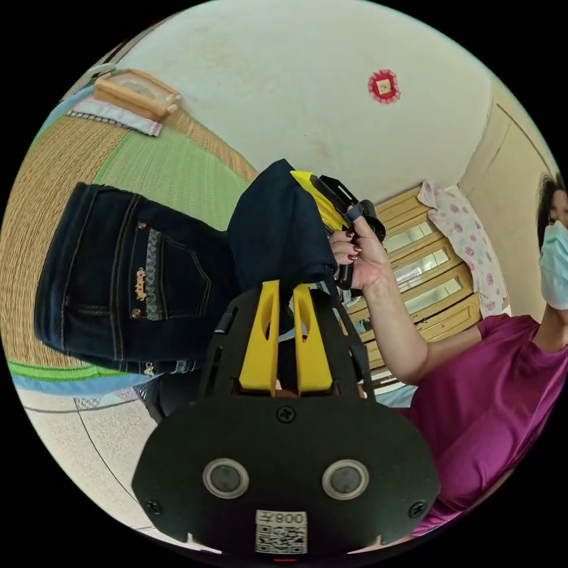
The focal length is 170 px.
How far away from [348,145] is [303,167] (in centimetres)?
51.7

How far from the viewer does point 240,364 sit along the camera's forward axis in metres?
0.069

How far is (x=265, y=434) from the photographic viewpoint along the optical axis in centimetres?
4.2

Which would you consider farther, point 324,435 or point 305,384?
point 305,384

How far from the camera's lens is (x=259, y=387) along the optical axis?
0.203ft

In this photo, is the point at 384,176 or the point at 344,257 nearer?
the point at 344,257

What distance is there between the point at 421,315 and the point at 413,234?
122.0 centimetres

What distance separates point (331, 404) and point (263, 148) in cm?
162.5

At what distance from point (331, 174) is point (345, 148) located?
347 millimetres

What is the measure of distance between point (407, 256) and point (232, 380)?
2767 mm

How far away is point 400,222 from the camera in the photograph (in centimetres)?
211.5

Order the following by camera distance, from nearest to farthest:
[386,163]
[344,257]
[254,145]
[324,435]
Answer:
[324,435], [344,257], [254,145], [386,163]

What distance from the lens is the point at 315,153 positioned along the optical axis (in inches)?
49.50

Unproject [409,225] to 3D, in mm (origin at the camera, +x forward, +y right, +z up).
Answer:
(2050, 1884, 983)

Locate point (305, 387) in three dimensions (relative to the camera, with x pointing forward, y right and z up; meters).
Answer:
(0.062, 0.008, -0.041)

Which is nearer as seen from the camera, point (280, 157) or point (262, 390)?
point (262, 390)

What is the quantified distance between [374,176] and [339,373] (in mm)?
2458

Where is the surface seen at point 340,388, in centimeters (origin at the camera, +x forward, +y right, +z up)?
(6.0, 2.2, -4.1)

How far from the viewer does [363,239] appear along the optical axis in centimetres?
22.6

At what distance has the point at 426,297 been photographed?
1910 millimetres

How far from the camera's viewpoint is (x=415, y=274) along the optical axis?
2.019 meters

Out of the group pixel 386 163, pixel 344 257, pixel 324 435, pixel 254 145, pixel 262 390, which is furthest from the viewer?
pixel 386 163

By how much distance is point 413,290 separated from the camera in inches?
79.13
